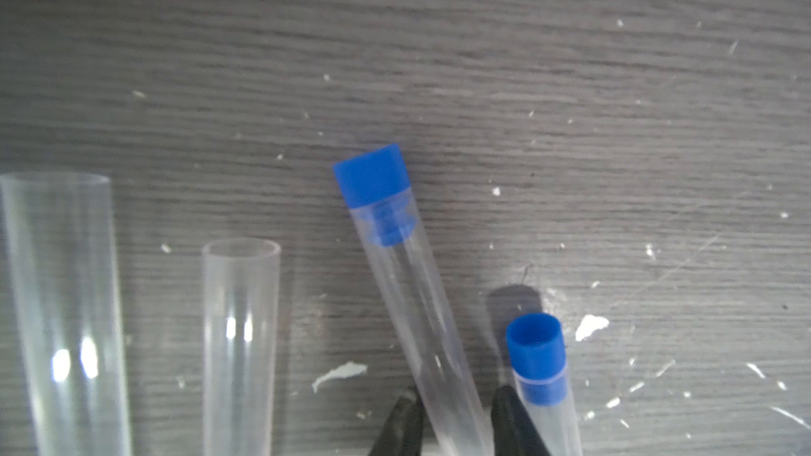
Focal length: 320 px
### Quick one: depth of the stubby bright blue plastic stopper near 535,331? Tell me briefly.
About 9.0 centimeters.

### How broad is the stubby bright blue plastic stopper near 535,331? Answer in a sentence.
That'd be about 1.4 centimeters.

